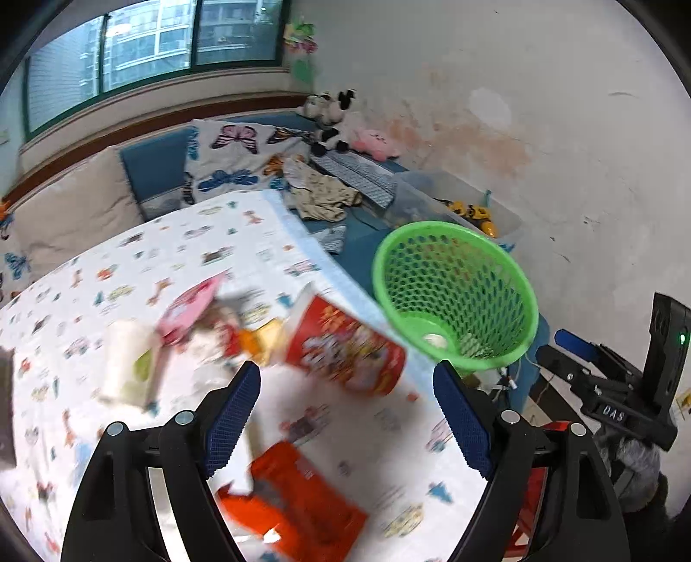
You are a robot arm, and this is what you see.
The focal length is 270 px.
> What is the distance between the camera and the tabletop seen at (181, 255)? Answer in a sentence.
The camera is 371 mm from the tabletop seen at (181, 255).
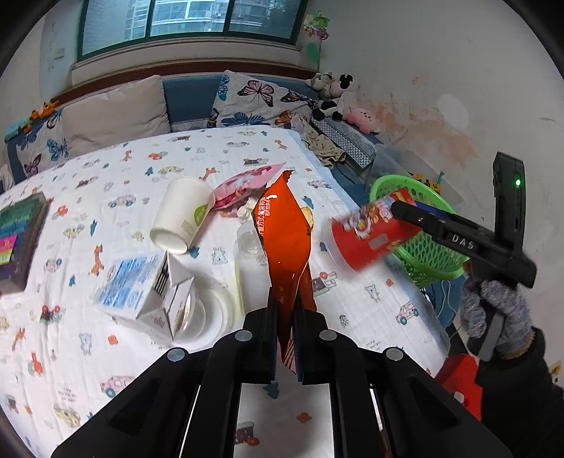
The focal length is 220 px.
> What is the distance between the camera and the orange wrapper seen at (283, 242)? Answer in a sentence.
The camera is 99 mm from the orange wrapper seen at (283, 242).
